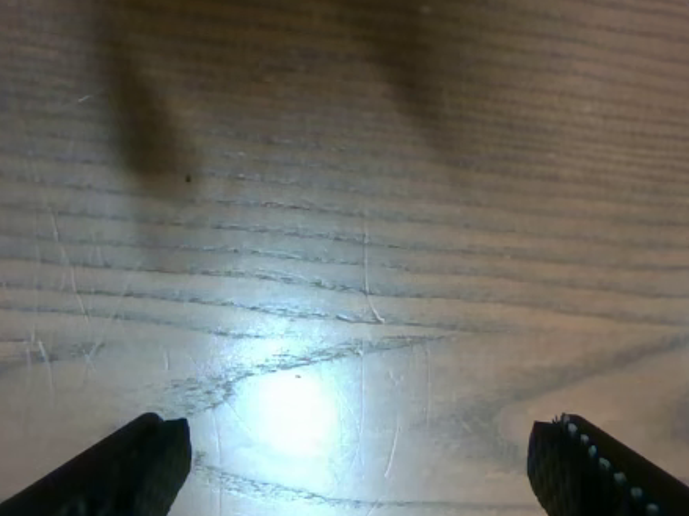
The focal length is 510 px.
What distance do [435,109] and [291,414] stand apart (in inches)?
4.24

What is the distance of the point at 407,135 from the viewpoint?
14.5 centimetres

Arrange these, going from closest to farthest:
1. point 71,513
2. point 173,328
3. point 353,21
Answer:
point 71,513 → point 353,21 → point 173,328

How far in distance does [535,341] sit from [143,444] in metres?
0.138

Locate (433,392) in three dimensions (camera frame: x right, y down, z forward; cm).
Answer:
(3.2, 4.8, 17.8)

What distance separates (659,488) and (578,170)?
0.375 ft

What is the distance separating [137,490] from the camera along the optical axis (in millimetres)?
84

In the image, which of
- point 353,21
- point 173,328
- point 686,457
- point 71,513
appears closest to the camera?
point 71,513

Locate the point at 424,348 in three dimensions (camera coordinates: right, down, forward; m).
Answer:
(0.027, 0.031, 0.171)

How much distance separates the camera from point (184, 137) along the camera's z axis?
135mm

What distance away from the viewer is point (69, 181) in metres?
0.134

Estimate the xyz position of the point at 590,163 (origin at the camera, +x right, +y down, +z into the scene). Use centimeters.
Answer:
(7.8, -3.0, 15.8)

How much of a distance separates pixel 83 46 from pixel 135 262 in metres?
0.056

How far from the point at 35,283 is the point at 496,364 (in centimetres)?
14.7

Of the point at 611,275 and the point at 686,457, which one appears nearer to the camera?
the point at 611,275

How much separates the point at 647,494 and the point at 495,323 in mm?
109

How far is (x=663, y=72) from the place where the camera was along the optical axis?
152 mm

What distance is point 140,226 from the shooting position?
5.55 inches

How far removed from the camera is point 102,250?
0.463 feet

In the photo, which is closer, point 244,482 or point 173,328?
point 173,328

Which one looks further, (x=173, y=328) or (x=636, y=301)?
(x=636, y=301)

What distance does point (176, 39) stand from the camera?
12.7cm

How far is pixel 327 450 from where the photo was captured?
0.179 metres
